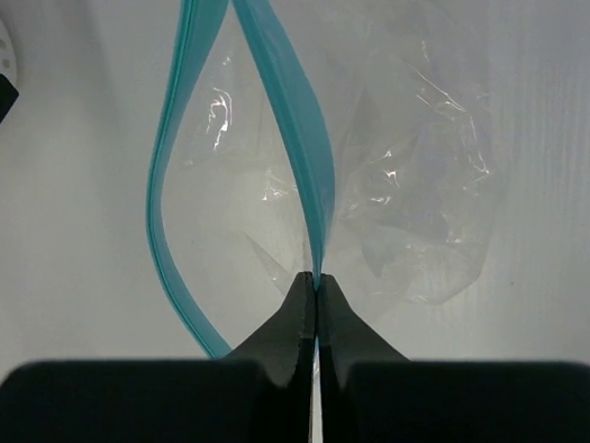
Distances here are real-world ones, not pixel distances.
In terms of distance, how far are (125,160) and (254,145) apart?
95 mm

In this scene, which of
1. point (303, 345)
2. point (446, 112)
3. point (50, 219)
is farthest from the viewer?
point (50, 219)

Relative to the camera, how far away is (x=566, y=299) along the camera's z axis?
265 millimetres

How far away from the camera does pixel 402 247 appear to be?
27.9 cm

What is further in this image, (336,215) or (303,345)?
(336,215)

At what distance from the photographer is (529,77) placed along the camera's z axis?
23.1 cm

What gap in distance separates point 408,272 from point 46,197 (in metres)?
0.267

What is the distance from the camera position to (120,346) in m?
0.367

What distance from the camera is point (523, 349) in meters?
0.283

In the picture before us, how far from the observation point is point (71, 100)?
30.3cm

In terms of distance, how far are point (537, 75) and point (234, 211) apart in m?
0.199

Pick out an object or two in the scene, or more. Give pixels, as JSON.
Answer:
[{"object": "zipper", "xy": [295, 120]}, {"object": "clear zip-top bag", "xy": [419, 201]}]

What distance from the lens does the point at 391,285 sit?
0.290m

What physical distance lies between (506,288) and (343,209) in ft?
0.380

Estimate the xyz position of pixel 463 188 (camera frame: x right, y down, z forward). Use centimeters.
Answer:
(10.1, -2.0, 25.8)

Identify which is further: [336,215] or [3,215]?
[3,215]

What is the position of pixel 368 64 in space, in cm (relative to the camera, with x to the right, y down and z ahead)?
(4.2, -8.9, 24.8)

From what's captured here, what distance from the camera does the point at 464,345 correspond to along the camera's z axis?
11.52 inches
